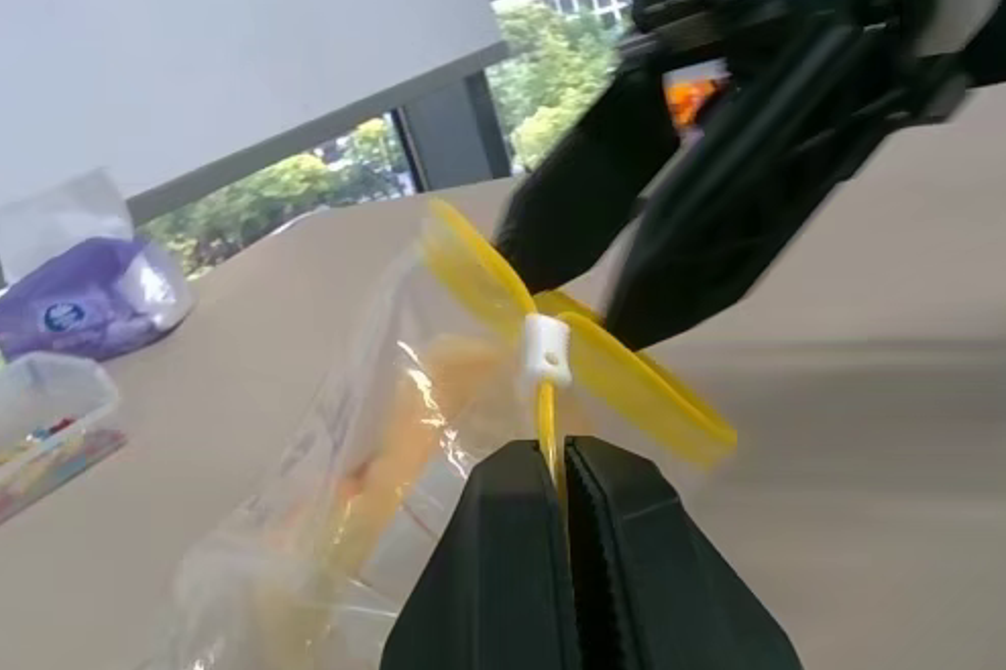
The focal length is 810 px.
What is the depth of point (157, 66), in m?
0.80
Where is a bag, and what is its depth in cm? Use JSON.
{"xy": [94, 294], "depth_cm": 53.7}
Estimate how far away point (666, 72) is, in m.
0.17
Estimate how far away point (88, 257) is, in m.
0.54
